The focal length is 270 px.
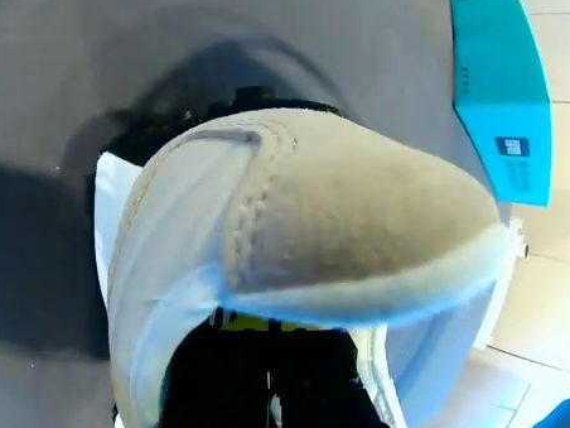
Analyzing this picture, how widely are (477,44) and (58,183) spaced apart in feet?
1.538

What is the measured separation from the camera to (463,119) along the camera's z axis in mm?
287

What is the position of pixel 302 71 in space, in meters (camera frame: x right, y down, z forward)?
(0.011, -0.087, 0.146)

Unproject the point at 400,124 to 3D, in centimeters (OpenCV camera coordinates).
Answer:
(10.2, -7.7, 20.8)

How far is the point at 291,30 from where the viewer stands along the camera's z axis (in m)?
0.138

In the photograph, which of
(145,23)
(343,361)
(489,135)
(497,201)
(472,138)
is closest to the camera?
(343,361)

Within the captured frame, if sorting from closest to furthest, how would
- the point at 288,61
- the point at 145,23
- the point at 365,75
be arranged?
the point at 145,23 → the point at 288,61 → the point at 365,75

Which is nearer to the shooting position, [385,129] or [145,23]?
[145,23]

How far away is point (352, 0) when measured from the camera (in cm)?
16.2

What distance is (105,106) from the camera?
92 mm

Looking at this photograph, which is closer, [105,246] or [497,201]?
[105,246]

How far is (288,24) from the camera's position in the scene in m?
0.135

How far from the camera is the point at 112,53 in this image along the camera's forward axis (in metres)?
0.088

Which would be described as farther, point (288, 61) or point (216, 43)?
point (288, 61)

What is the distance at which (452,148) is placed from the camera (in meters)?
0.278

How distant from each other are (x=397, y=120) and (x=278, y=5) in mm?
136

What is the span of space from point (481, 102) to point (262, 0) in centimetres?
28.4

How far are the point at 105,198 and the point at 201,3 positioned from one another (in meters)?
0.113

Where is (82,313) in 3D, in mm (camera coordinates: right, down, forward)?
(-99, 51, 96)

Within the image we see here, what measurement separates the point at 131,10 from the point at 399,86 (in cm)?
21.4

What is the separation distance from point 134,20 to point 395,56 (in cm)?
21.3

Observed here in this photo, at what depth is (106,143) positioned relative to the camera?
9.6 centimetres

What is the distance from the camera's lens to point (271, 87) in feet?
0.446
